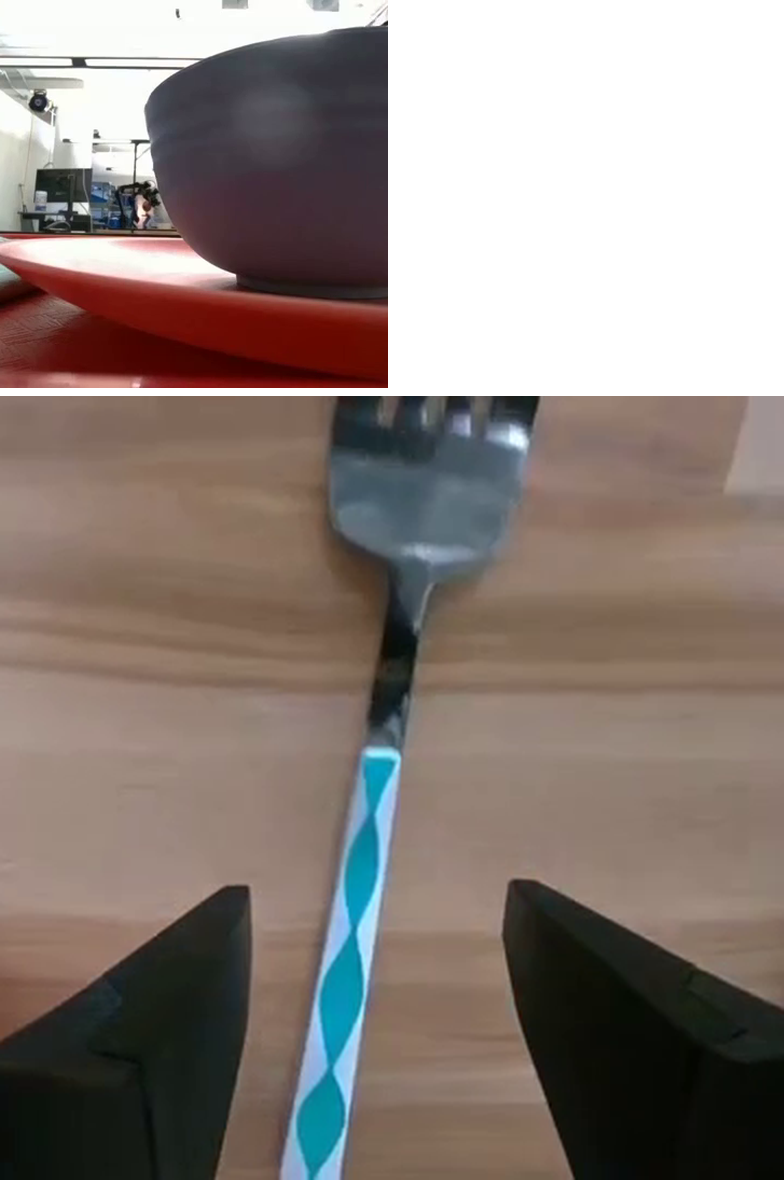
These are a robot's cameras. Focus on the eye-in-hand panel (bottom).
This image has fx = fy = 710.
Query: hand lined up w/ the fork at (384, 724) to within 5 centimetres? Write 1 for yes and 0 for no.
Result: 1
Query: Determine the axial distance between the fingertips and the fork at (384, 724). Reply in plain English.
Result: The fingertips would draw even with the fork at (384, 724) after a forward move of 0.8 inches.
